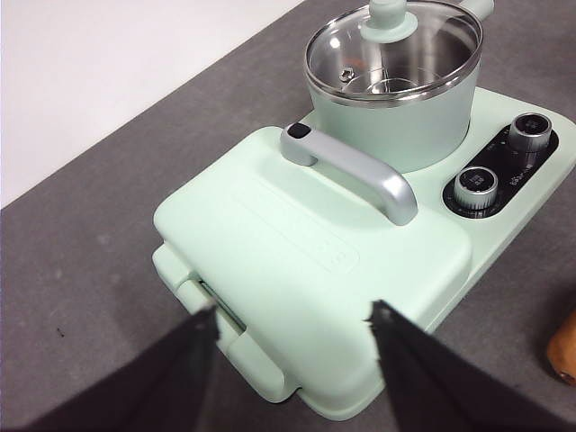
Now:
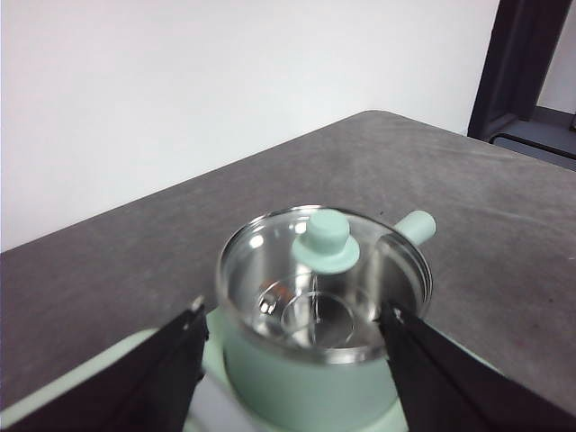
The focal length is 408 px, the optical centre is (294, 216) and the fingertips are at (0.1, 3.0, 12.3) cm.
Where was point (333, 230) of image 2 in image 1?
[392, 3]
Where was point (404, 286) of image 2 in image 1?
[456, 47]
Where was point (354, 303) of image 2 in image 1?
[419, 80]
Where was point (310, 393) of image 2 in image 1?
[393, 131]
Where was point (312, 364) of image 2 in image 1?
[390, 106]
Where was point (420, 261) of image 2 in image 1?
[471, 23]
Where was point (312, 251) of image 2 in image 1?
[378, 29]
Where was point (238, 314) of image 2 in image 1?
[329, 88]
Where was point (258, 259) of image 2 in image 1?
[339, 58]
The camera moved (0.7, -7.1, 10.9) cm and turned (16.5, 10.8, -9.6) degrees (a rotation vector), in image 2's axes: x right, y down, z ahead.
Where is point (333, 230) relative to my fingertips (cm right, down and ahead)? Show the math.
Match in image 1: (392, 3)
Lens distortion: small
With the camera's turn undone = (392, 3) rotated by (-16.5, -10.8, 9.6) degrees = (329, 150)
Disparity in y = 150 - 230 = -80 px
Pixels from centre = 150 - 216 = -66 px
Depth = (focal length · move down - pixels from centre · move ahead) / disparity = (408 · (-7.1) - (-66) · 10.9) / (-80) = (-2896.8 - (-719.4)) / (-80) = -2177.4 / (-80) = 27.2 cm
Right of the camera = (x - centre x) · depth / focal length = (333 - 294) · 27.2 / 408 = 2.6 cm
Down from the camera = (y - centre y) · depth / focal length = (230 - 216) · 27.2 / 408 = 0.9 cm
From the fingertips = (right, down, depth) - fingertips = (2.6, 0.9, 27.2) - (0.1, 3.0, 12.3) = (2.5, -2.1, 14.9) cm
Is that point where the fingertips would close? no
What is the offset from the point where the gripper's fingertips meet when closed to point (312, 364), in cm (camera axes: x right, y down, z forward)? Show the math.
Match in image 1: (390, 106)
Lens distortion: small
With the camera's turn undone = (390, 106) rotated by (-16.5, -10.8, 9.6) degrees = (316, 237)
Disparity in y = 237 - 364 = -127 px
Pixels from centre = 237 - 216 = 21 px
Depth = (focal length · move down - pixels from centre · move ahead) / disparity = (408 · (-7.1) - 21 · 10.9) / (-127) = (-2896.8 - 228.9) / (-127) = -3125.7 / (-127) = 24.6 cm
Right of the camera = (x - centre x) · depth / focal length = (312 - 294) · 24.6 / 408 = 1.1 cm
Down from the camera = (y - centre y) · depth / focal length = (364 - 216) · 24.6 / 408 = 8.9 cm
From the fingertips = (right, down, depth) - fingertips = (1.1, 8.9, 24.6) - (0.1, 3.0, 12.3) = (1.0, 5.9, 12.3) cm
Is that point where the fingertips would close? no
